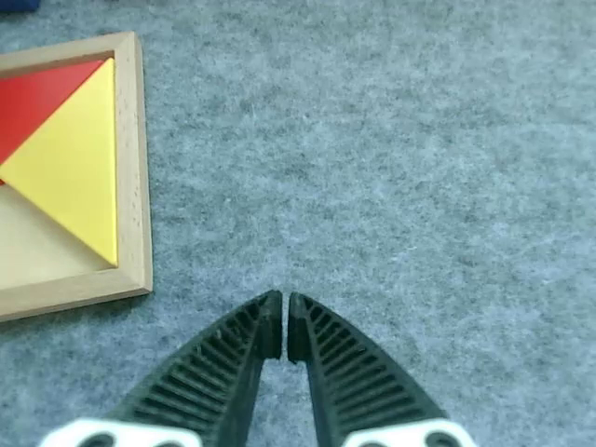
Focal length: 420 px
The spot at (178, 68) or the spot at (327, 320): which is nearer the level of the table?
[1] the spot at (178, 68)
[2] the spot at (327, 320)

1

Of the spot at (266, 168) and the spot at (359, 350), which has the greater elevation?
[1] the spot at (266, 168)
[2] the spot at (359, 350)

2

